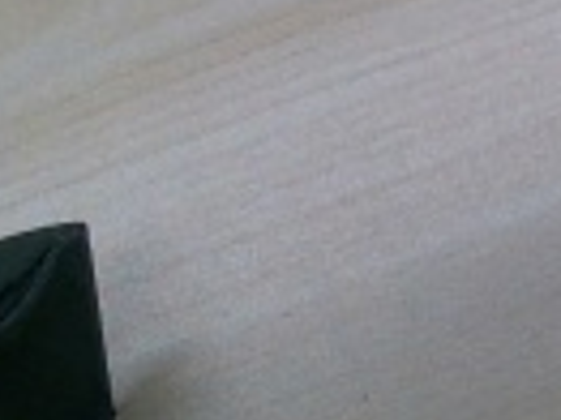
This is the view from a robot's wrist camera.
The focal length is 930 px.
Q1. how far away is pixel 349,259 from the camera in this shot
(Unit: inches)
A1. 4.2 in

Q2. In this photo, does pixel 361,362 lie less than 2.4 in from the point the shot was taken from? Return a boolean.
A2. false

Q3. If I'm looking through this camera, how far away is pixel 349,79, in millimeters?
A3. 119 mm

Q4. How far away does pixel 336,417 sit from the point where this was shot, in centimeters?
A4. 10.0 cm

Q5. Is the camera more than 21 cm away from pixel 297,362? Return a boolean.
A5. false

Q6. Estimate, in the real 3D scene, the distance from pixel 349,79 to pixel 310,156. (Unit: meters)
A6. 0.012 m

